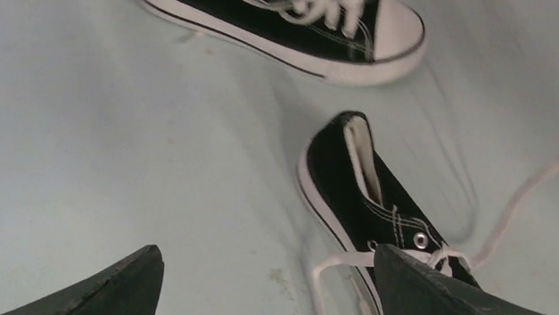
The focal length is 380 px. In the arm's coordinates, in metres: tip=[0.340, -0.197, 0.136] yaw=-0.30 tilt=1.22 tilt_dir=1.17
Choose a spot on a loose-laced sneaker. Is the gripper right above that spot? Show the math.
Loose-laced sneaker: at (355, 182)
Where the gripper would land: (220, 287)
Error right in the image ≈ 0.080 m
Error up in the image ≈ 0.066 m
Image right, in the arm's axes = (cos(yaw), sin(yaw)) = (cos(-0.30), sin(-0.30)) = (0.955, -0.296)
Image up, in the arm's axes = (-sin(yaw), cos(yaw)) = (0.296, 0.955)
Move = error right × image right + error up × image up = 0.080 × (0.955, -0.296) + 0.066 × (0.296, 0.955) = (0.096, 0.039) m
Target = tip + move = (0.340, -0.197) + (0.096, 0.039) = (0.436, -0.158) m
Length of the move = √(0.096² + 0.039²) = 0.104 m
Lined up (within 0.02 m)? 0.104 ≥ 0.02, so no
